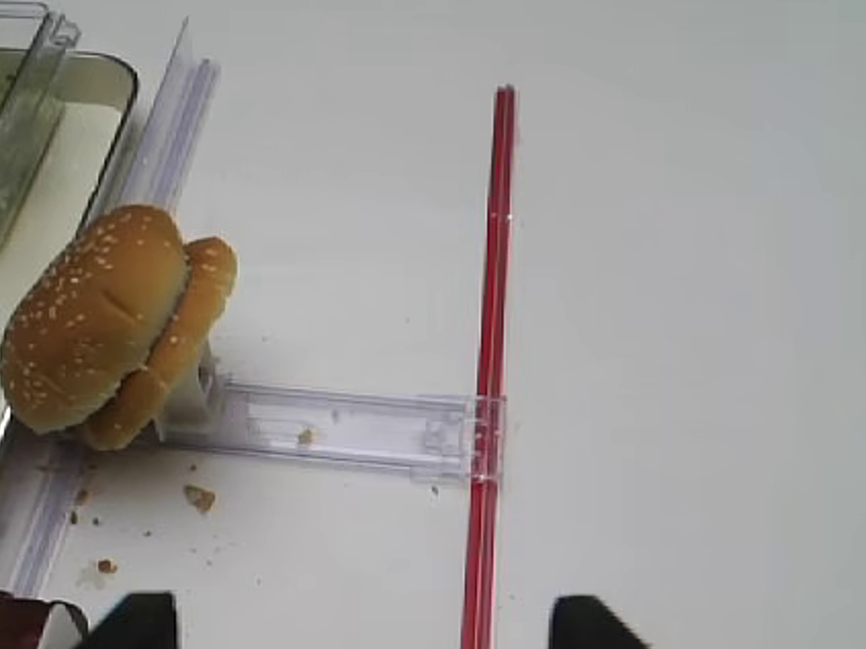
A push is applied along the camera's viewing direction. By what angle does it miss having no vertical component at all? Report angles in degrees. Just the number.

49

